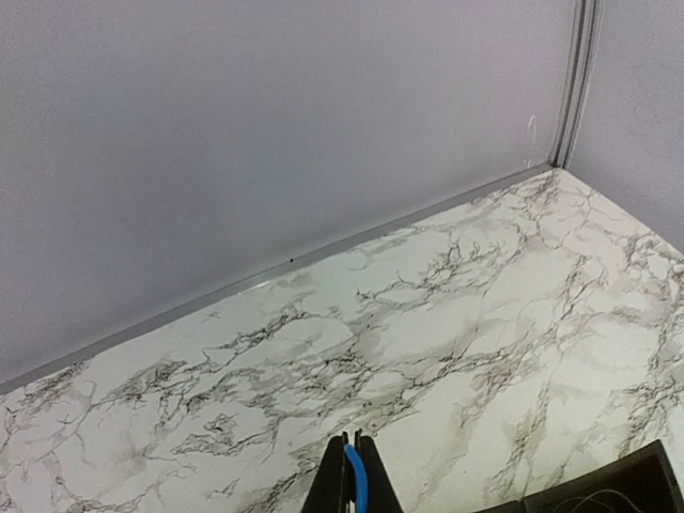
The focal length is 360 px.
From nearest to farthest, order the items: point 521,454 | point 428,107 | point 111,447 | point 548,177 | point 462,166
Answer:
point 521,454
point 111,447
point 428,107
point 462,166
point 548,177

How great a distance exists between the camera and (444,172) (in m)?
0.495

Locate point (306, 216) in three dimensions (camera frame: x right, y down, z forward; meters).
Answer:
(-0.051, -0.057, 0.432)

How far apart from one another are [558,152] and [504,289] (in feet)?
1.284

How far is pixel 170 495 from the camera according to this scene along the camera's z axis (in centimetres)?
24.6

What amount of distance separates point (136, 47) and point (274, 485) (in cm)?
38.9

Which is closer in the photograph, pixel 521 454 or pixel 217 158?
pixel 521 454

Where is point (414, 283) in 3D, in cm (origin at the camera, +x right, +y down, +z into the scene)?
(7.4, 2.3, 40.4)

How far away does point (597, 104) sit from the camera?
0.489 m

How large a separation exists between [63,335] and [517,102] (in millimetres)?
719

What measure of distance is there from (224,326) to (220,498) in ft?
0.618

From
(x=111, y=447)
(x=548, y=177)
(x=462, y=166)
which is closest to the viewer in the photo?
(x=111, y=447)

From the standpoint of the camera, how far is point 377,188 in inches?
18.06

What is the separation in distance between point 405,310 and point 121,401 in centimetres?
32.6

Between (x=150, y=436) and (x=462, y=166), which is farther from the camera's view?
(x=462, y=166)

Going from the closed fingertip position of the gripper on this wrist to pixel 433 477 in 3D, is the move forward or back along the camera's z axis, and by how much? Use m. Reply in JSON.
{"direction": "forward", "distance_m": 0.159}

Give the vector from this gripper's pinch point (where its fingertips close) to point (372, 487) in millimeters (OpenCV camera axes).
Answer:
(4, -6, -27)

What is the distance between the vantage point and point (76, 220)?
293mm

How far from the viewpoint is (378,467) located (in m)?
0.074

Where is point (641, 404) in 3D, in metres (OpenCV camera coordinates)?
(0.291, 0.140, 0.258)

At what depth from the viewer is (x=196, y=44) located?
25.9 centimetres

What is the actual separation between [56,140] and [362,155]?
334 mm

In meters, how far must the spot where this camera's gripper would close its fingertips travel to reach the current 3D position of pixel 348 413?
0.223

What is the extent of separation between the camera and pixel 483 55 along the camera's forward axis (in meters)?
0.400

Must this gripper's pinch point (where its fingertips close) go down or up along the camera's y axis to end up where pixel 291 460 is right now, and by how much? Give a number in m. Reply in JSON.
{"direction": "down", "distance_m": 0.112}

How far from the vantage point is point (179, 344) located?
367 mm

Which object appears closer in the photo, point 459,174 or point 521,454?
point 521,454
